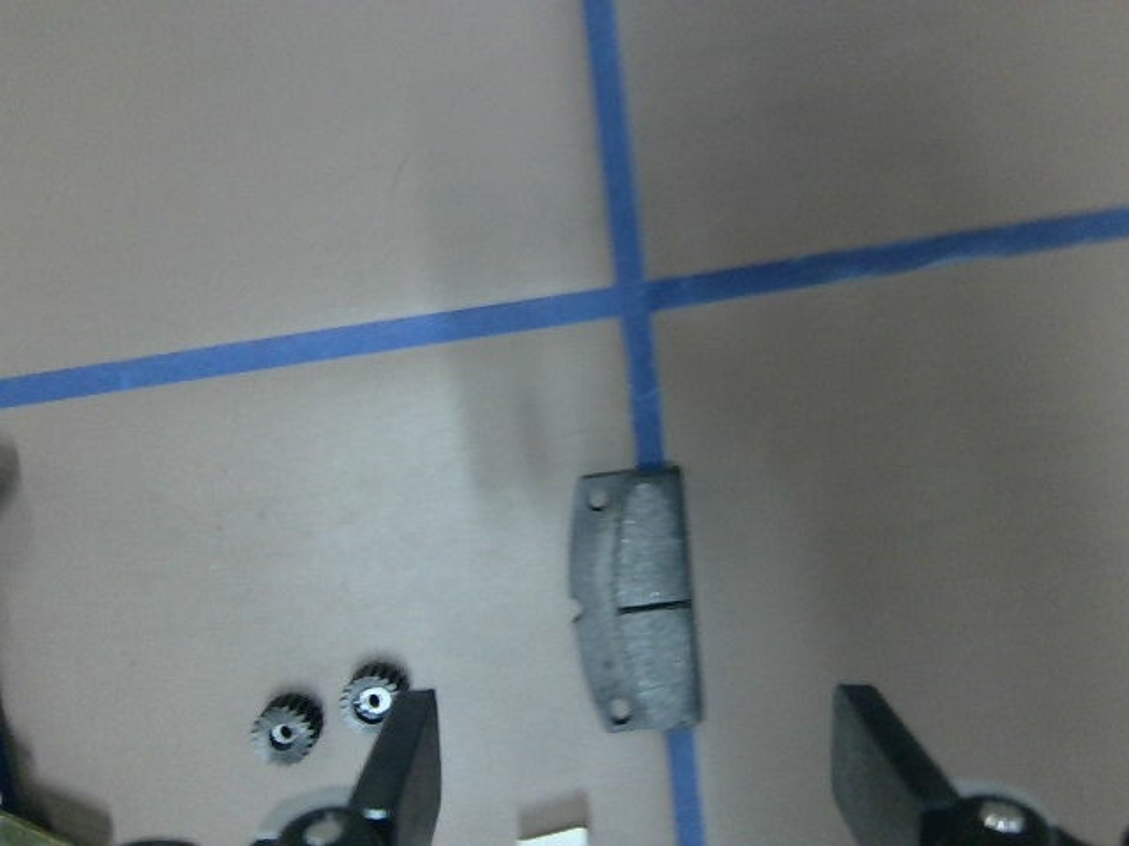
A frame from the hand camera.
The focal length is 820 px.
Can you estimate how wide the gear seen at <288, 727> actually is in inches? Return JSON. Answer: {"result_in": 0.8}
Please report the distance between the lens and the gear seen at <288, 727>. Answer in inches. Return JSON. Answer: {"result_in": 10.9}
